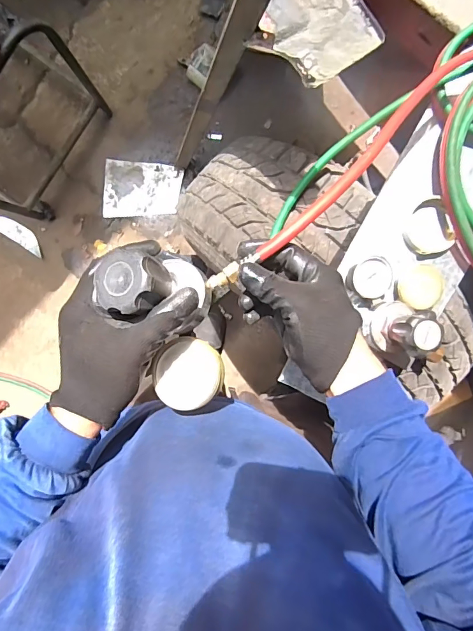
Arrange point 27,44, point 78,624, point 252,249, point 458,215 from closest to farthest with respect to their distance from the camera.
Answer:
1. point 78,624
2. point 252,249
3. point 458,215
4. point 27,44

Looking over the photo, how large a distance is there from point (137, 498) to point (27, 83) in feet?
5.114

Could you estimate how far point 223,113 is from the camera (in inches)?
53.13

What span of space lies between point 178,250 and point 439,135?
0.952m

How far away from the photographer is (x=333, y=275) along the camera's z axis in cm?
40.3

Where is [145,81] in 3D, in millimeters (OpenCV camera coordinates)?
(-308, -788, 1368)

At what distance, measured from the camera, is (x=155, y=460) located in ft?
1.106

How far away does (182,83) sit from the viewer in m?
1.351

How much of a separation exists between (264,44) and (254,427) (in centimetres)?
49.9

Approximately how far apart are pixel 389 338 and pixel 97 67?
1.353 metres

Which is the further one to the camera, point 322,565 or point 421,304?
point 421,304

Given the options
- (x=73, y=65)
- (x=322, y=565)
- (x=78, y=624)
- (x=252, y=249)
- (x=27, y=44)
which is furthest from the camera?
(x=27, y=44)

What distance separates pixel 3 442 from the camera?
329 mm

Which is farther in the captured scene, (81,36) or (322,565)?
(81,36)

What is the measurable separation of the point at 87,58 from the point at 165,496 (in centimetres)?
152.5

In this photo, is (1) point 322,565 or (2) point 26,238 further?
(2) point 26,238

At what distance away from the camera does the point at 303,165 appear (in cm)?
67.6

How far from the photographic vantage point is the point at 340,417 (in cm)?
38.3

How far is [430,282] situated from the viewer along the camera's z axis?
1.975ft

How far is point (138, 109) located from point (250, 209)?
3.043 ft

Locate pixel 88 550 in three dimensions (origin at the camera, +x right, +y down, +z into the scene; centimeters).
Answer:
(-9.5, 15.0, 26.0)

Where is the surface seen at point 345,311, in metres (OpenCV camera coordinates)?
(0.103, -0.004, 0.384)

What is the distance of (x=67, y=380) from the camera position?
354mm
